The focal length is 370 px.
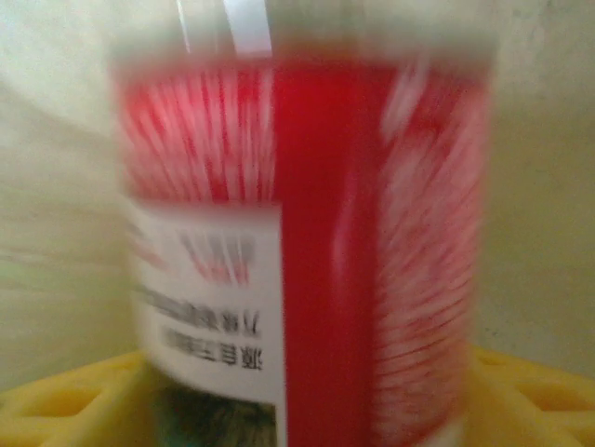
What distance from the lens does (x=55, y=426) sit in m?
0.058

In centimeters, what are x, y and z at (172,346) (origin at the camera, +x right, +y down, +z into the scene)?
(-2.5, 2.4, 7.3)

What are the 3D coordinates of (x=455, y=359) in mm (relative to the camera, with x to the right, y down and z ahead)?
(33, 28, 76)

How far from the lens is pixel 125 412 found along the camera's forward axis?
0.067 meters

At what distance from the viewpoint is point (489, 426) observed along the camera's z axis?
6.8cm

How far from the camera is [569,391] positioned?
68 mm

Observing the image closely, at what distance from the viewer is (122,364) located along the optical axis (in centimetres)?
7.9

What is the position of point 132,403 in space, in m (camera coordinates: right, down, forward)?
(-0.032, 0.034, 0.070)

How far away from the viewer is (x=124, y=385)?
0.070m

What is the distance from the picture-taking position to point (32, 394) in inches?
2.67

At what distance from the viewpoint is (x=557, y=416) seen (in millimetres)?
59

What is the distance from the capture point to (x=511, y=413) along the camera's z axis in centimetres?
6.1
